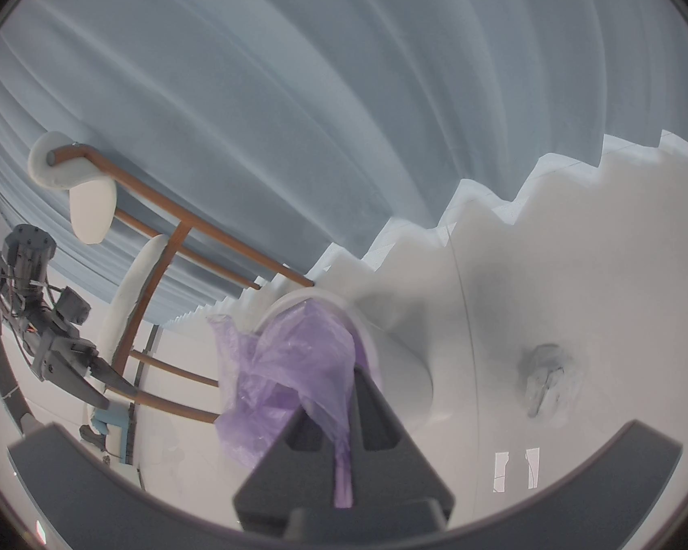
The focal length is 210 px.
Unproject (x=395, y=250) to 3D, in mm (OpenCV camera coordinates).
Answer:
(120, -55, 477)

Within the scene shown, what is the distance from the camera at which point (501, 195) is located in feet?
1.088

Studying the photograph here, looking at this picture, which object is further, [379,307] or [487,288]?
[379,307]

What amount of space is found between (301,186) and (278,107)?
139 millimetres

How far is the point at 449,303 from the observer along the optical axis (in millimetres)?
356

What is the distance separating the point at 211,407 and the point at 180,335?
976mm

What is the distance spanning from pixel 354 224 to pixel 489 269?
277 mm

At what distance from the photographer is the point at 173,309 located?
4.599 ft

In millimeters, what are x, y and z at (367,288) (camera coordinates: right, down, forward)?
(54, 32, 491)

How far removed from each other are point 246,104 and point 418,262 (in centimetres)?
42.4

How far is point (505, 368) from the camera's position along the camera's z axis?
0.259 meters

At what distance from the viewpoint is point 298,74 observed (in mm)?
205

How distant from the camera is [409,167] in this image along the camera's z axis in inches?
12.00

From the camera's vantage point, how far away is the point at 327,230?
1.406 ft

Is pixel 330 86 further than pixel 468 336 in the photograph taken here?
No

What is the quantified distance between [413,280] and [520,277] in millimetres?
202

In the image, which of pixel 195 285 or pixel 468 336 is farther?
pixel 195 285

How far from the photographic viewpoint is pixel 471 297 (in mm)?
336

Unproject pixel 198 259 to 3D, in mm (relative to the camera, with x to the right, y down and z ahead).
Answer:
(-529, -50, 670)

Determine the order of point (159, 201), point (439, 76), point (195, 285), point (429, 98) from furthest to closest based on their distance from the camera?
point (195, 285), point (159, 201), point (429, 98), point (439, 76)

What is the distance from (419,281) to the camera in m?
0.409

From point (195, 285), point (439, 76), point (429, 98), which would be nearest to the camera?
point (439, 76)

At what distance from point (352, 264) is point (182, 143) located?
48.2cm
